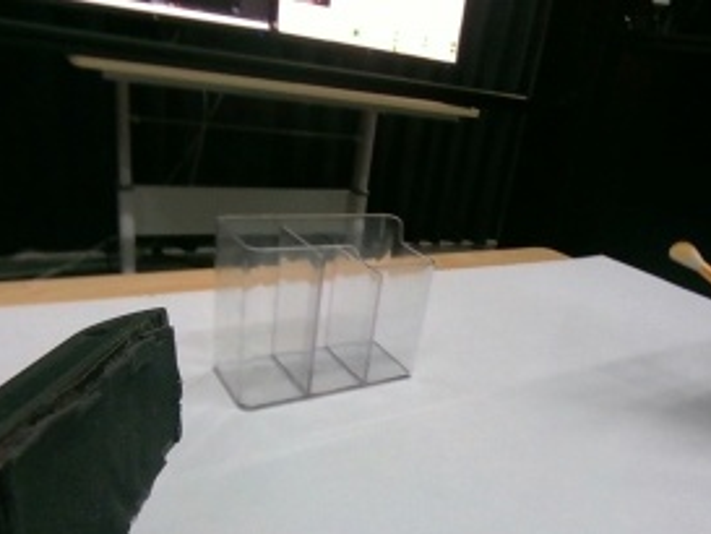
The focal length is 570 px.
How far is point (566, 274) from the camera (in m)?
0.69
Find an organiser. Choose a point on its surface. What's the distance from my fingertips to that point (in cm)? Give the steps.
Where the fingertips would meet: pixel (449, 350), depth ≈ 11.4 cm
Organiser: pixel (321, 274), depth ≈ 32.2 cm
Ahead = object depth - fingertip depth = 32.2 - 11.4 = 20.8 cm
Right of the fingertips ≈ -5.5 cm
Down from the fingertips ≈ -2.9 cm
Distance = sqrt(ahead^2 + right^2 + down^2) = sqrt(20.8^2 + (-5.5)^2 + (-2.9)^2) = 21.7 cm
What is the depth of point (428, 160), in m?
2.62
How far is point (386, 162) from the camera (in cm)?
251.3
